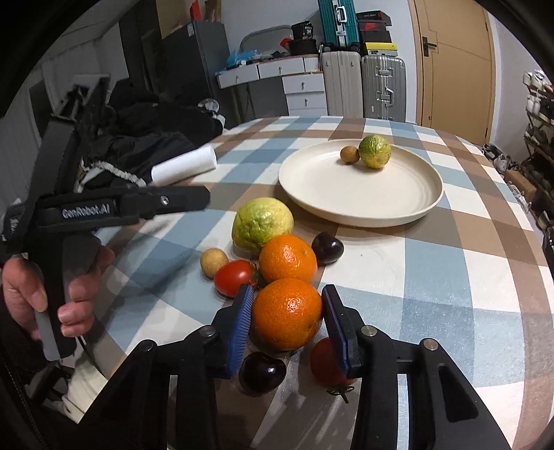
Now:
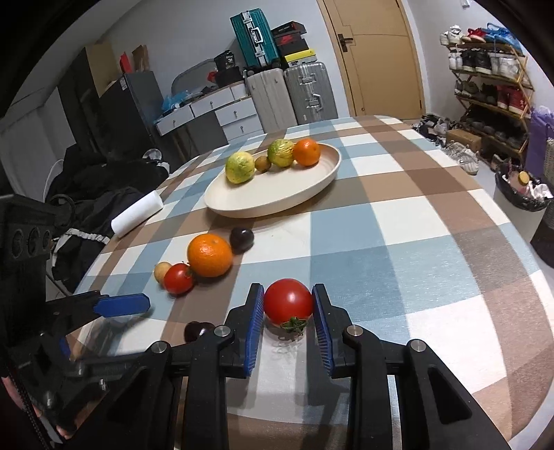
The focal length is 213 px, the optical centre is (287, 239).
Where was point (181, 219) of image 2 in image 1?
[240, 189]
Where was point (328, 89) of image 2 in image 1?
[403, 88]
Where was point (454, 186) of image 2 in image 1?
[529, 256]
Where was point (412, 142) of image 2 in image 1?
[496, 186]
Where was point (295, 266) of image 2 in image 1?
[386, 306]
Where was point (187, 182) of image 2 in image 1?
[247, 144]
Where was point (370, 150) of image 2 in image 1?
[459, 180]
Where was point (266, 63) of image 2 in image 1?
[345, 44]
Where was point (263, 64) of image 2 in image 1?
[342, 44]
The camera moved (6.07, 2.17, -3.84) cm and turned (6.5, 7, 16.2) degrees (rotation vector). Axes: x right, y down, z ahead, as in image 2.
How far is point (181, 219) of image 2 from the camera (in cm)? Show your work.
Match in image 1: (240, 189)
Lens distortion: too large to triangulate
Estimated depth ≈ 31.6 cm
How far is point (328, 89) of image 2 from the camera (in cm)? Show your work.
Match in image 1: (403, 88)
Lens distortion: too large to triangulate
Estimated depth ≈ 138.8 cm
